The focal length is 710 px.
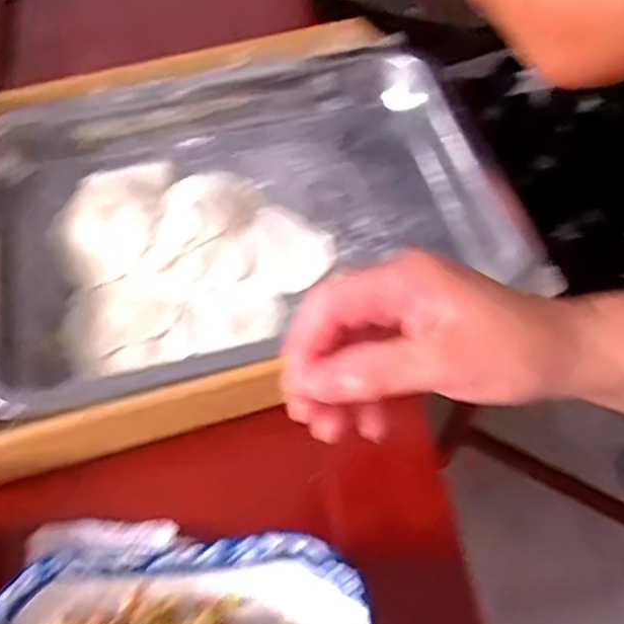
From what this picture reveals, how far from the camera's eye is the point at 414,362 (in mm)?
298

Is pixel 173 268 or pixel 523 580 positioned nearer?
pixel 173 268

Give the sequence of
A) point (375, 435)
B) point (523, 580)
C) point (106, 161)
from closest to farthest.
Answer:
point (375, 435), point (106, 161), point (523, 580)

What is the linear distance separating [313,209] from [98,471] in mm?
239

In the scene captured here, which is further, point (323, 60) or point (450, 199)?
point (323, 60)

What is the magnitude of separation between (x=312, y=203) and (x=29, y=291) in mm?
205

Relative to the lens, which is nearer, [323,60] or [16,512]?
[16,512]

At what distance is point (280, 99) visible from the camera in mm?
570

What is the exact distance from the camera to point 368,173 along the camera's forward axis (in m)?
0.535

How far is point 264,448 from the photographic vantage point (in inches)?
16.25

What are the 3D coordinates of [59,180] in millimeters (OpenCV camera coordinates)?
(-185, -95, 520)

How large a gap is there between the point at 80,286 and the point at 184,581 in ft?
0.714

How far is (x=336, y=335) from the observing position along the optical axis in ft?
1.021

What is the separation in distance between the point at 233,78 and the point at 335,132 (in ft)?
0.303

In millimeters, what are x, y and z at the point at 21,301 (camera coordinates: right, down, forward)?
(-190, -7, 457)

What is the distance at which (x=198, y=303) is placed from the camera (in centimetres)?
45.9

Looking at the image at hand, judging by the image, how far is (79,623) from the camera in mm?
323

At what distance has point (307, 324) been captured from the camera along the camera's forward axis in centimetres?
31.2

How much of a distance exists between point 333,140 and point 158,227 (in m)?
0.155

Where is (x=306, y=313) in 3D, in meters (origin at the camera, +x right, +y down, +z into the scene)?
(-0.003, 0.001, 0.315)

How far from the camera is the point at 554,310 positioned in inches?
12.09

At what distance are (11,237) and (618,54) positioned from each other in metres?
0.448

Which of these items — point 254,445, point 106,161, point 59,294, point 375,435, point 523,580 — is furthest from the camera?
point 523,580
